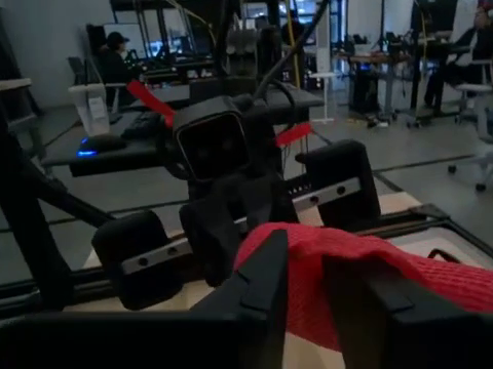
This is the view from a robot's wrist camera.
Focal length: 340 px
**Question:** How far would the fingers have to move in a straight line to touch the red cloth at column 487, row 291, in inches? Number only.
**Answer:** 2.0

